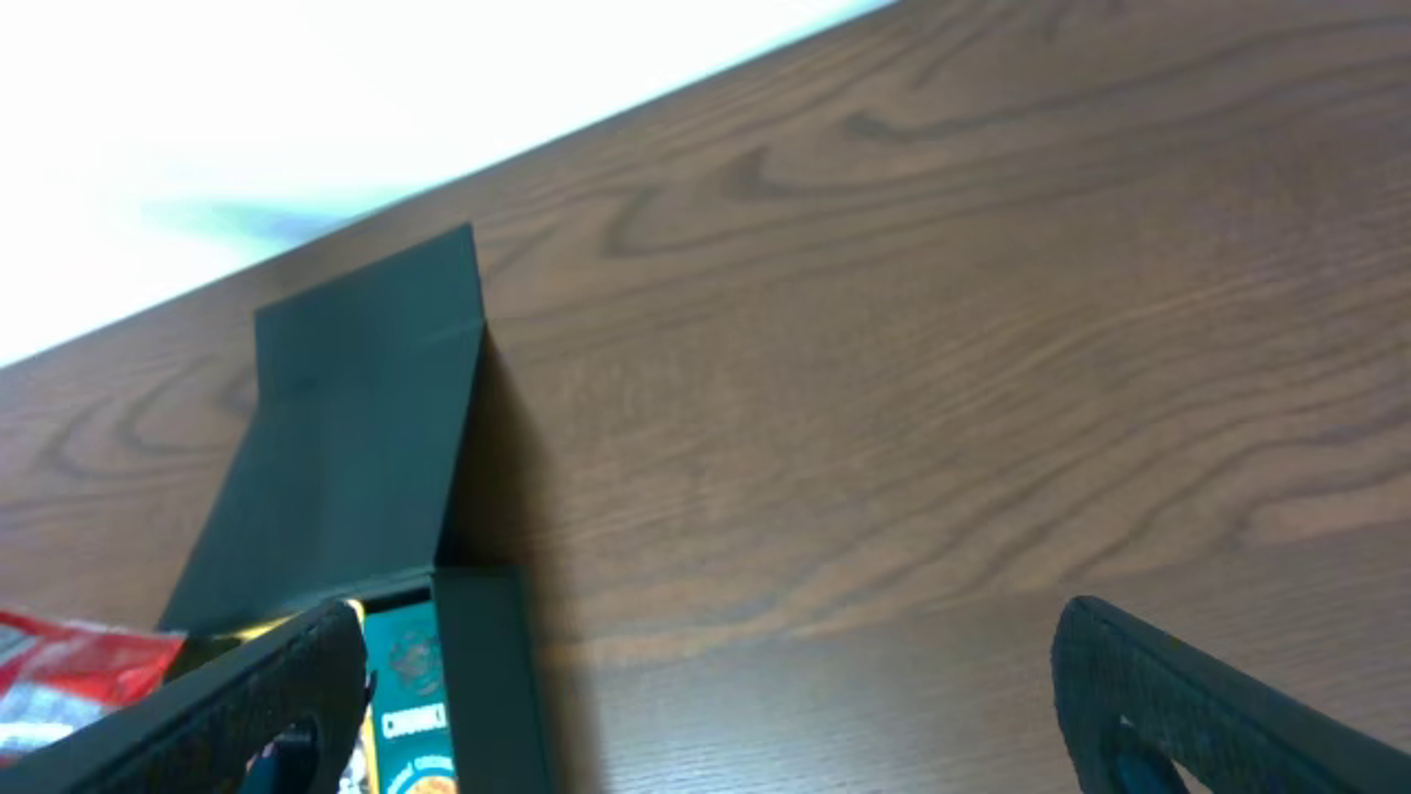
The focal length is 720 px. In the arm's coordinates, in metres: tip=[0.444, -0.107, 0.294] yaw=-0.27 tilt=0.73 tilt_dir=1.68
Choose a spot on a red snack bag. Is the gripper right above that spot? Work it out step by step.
Red snack bag: pixel (80, 669)
Going straight down, the gripper lands at: (881, 590)
Gap right in the image ≈ -0.340 m
Gap up in the image ≈ -0.037 m
Image right, in the arm's axes = (cos(yaw), sin(yaw)) = (cos(-0.27), sin(-0.27)) = (0.964, -0.267)
Image up, in the arm's axes = (-sin(yaw), cos(yaw)) = (0.267, 0.964)
Move = gap right × image right + gap up × image up = -0.340 × (0.964, -0.267) + (-0.037) × (0.267, 0.964) = (-0.338, 0.055) m
New position = tip + move = (0.444, -0.107) + (-0.338, 0.055) = (0.106, -0.052) m
Length of the move = √((-0.338)² + 0.055²) = 0.342 m
Lined up (within 0.02 m)? 0.342 ≥ 0.02, so no
